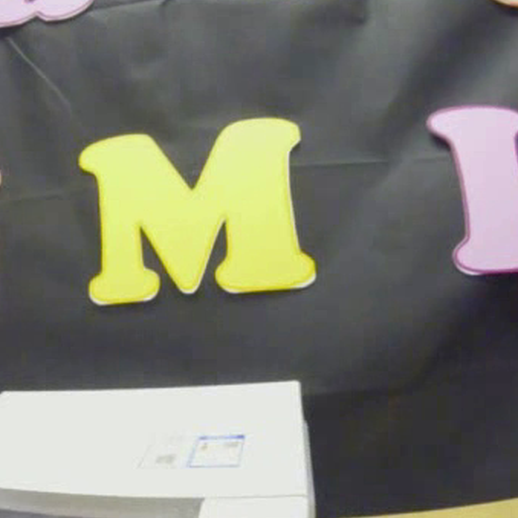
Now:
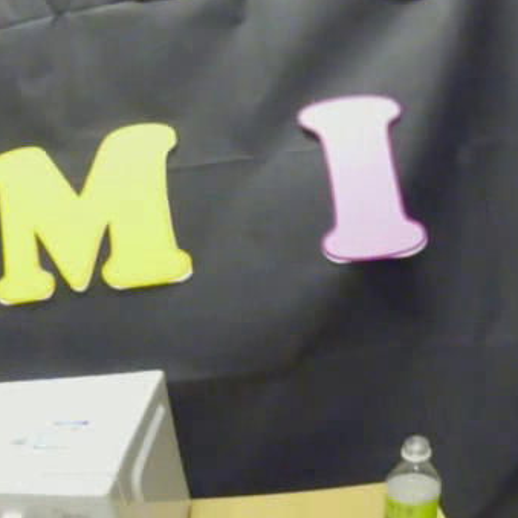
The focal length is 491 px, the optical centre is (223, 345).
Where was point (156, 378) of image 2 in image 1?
[295, 389]
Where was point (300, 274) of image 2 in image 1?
[428, 284]
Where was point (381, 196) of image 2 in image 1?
[511, 208]
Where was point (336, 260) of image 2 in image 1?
[468, 272]
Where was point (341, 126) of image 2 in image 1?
[472, 135]
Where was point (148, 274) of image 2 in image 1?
[268, 277]
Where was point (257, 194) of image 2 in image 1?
[385, 199]
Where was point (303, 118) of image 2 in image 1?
[433, 124]
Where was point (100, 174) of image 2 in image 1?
[216, 168]
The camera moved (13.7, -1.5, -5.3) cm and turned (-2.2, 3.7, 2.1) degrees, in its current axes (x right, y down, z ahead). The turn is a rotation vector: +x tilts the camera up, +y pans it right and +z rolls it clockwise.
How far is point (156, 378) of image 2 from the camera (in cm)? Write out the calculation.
Match in image 1: (295, 389)
Lens distortion: too large to triangulate
Estimated depth ≈ 63.4 cm
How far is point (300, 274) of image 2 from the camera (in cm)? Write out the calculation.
Match in image 1: (428, 284)
Lens distortion: too large to triangulate
Estimated depth ≈ 74.9 cm
